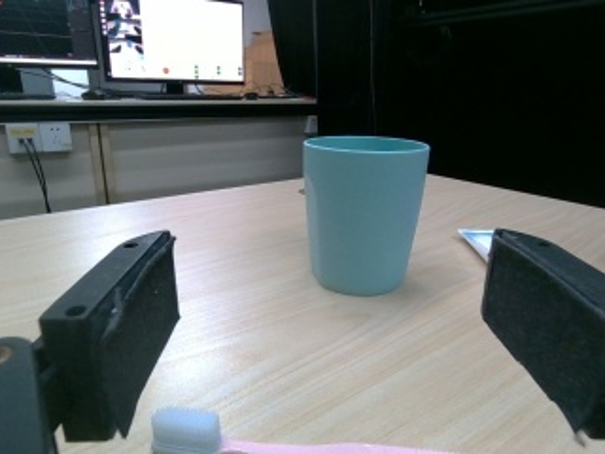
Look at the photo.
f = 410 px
Input: How wide do my fingers need to spread to hold the teal cup at (365, 173)?
(a) 3.8 centimetres
(b) 15.1 centimetres
(c) 30.0 centimetres
(d) 7.5 centimetres
Output: d
Input: Tell me which of the toothbrush at (186, 430) and the teal cup at (365, 173) sits nearer to the lens.
(a) the toothbrush
(b) the teal cup
Output: a
Input: How much is the distance from the teal cup at (365, 173) to the toothbrush at (186, 430)?
(a) 10.1 centimetres
(b) 16.7 centimetres
Output: b
